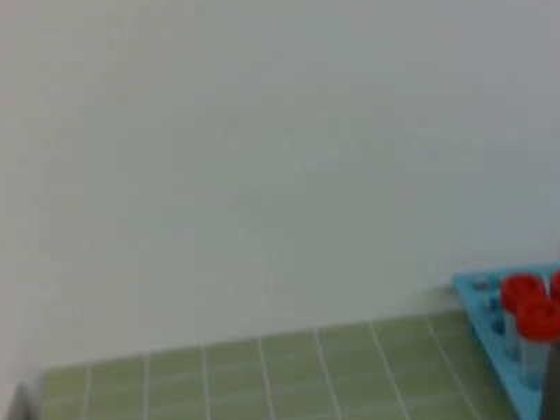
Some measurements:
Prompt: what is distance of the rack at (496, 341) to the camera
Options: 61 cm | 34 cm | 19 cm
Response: 61 cm

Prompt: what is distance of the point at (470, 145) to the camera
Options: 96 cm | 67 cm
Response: 67 cm

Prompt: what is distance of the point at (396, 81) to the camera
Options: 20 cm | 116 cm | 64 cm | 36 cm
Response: 64 cm

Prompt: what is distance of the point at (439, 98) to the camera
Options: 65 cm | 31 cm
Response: 65 cm

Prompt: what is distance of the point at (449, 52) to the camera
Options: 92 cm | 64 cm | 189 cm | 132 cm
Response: 64 cm

